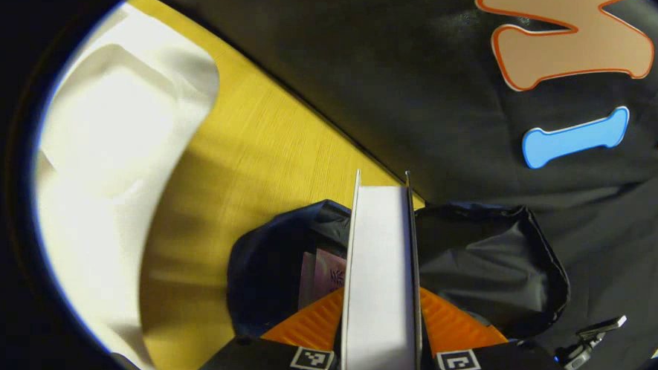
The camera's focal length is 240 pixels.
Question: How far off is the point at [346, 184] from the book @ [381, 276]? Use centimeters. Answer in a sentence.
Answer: As the crow flies, the book @ [381, 276] to the point at [346, 184] is 32.9 cm.

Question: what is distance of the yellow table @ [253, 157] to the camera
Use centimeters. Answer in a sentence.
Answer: From the viewpoint of this photo, the yellow table @ [253, 157] is 32.3 cm away.

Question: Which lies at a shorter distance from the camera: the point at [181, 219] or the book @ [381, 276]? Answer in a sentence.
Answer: When the point at [181, 219] and the book @ [381, 276] are compared by distance to the camera, the closer is the book @ [381, 276].

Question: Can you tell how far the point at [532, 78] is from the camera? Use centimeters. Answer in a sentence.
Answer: Along the camera's viewing axis, the point at [532, 78] is 21.5 cm out.

